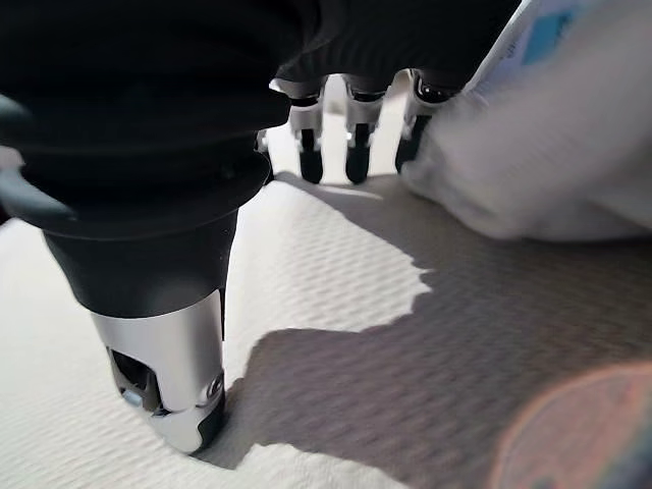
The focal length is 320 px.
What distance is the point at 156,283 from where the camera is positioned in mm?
62

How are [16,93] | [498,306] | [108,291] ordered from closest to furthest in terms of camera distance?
[16,93] → [108,291] → [498,306]

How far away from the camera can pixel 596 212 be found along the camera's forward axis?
82 mm

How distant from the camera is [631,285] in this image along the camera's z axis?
79mm

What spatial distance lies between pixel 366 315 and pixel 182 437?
0.06 m

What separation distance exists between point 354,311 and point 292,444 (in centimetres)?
3.9

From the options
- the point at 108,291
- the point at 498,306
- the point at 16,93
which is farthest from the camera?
the point at 498,306

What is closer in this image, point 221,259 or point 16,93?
point 16,93

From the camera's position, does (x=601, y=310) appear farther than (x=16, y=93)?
Yes

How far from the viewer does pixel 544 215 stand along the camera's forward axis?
86 mm

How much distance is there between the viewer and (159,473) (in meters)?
0.09

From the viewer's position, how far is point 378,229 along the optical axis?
0.386ft

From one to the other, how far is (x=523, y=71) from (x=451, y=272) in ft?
0.17

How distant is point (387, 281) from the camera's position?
0.330 ft

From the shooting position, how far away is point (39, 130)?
40 millimetres

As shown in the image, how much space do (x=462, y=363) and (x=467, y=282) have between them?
0.03 meters

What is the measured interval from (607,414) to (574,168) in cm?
5.3

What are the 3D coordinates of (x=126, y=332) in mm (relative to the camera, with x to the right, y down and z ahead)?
(-39, 15, 67)

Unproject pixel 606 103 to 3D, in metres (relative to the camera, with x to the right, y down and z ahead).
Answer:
(0.062, -0.033, 0.067)

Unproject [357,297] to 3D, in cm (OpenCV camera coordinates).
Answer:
(1.4, 1.2, 10.0)

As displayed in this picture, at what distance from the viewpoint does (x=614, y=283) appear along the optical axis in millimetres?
80

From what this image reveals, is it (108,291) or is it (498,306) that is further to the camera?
(498,306)

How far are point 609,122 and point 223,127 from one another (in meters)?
0.08
